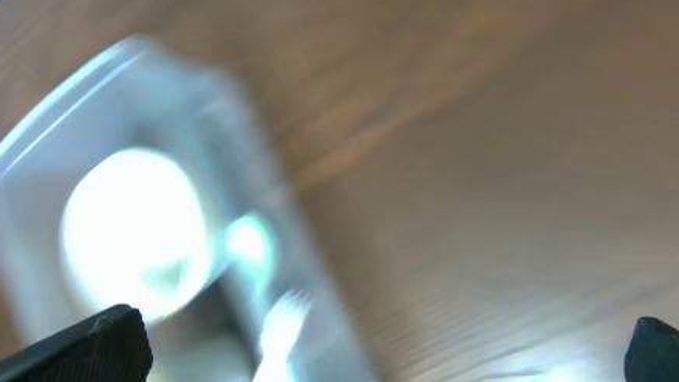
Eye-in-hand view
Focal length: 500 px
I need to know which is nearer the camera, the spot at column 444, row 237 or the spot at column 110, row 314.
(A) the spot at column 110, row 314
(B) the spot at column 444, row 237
A
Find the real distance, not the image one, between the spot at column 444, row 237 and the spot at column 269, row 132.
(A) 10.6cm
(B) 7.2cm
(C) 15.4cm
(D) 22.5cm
C
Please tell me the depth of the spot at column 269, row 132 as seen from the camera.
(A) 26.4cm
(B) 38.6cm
B
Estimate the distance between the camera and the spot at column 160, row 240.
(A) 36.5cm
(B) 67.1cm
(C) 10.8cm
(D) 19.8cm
A
